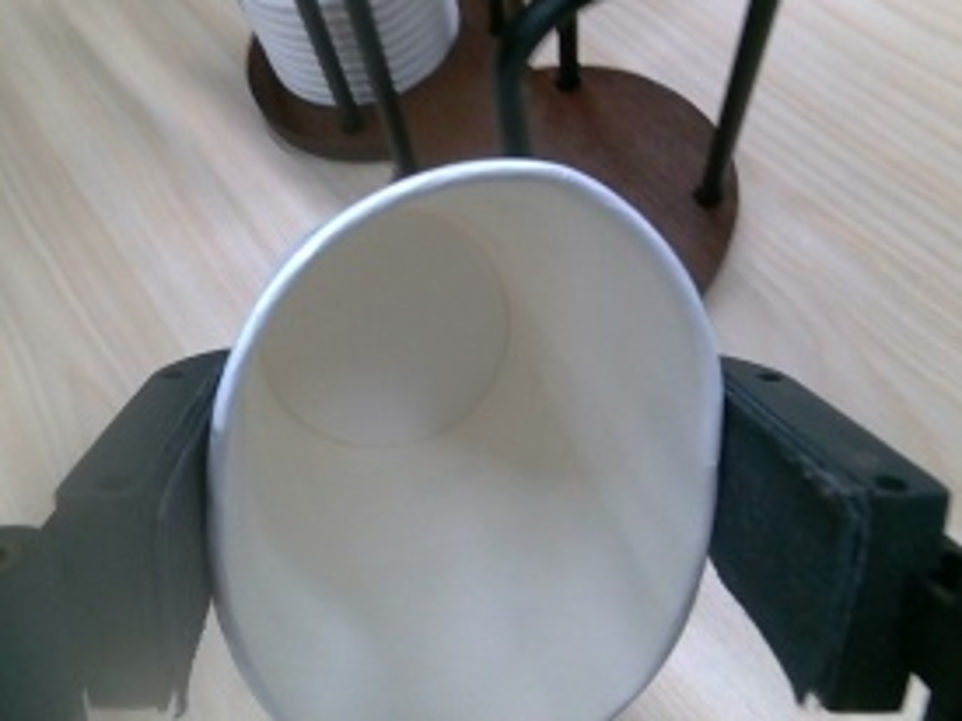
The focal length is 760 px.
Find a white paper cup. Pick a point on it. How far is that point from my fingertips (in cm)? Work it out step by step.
Where the fingertips would meet: at (453, 414), depth ≈ 11.2 cm
White paper cup: at (463, 435), depth ≈ 16.0 cm
Ahead = object depth - fingertip depth = 16.0 - 11.2 = 4.8 cm
Right of the fingertips ≈ 0.6 cm
Down from the fingertips ≈ 0.8 cm
Total distance = √(ahead² + right² + down²) = √(4.8² + 0.6² + 0.8²) = 4.9 cm
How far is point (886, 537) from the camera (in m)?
0.066
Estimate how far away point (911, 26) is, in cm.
24.4
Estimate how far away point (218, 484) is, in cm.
7.9
